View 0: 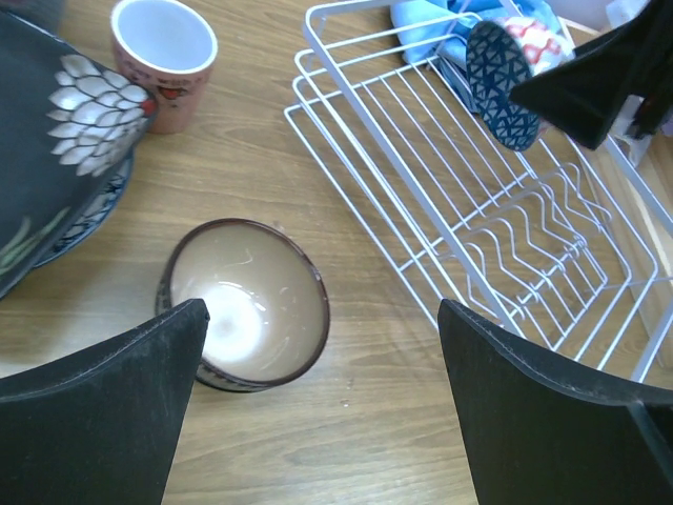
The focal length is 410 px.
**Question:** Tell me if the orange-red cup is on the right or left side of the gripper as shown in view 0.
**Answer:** left

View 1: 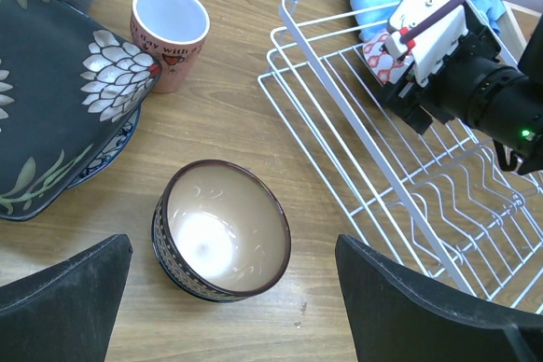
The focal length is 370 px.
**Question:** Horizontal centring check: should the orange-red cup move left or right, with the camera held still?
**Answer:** right

